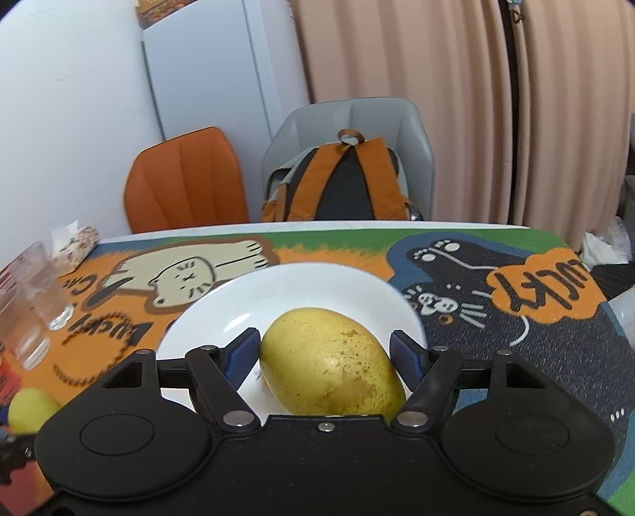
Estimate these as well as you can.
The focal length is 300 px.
What's the camera's distance to pixel (502,170)?
1: 7.5 feet
2: 2.2 feet
3: 13.9 feet
4: 4.0 feet
4: 4.0 feet
How much farther into the scene does pixel (345,178) lie than pixel (136,317)?
1: 1.1 feet
2: 1.7 feet
1: 1.1 feet
How far away from the viewer does pixel (513,185) sit?
1: 2.3 feet
2: 4.2 feet
3: 14.3 feet
4: 7.8 feet
2: 4.2 feet
Ranking pixel (313,166) and pixel (541,201) by distance from the camera, which comes out farther?
1: pixel (313,166)
2: pixel (541,201)
2: pixel (541,201)
What's the distance from my viewpoint to pixel (432,141)?
1: 9.1 feet
2: 4.2 feet
3: 1.9 feet
2: 4.2 feet
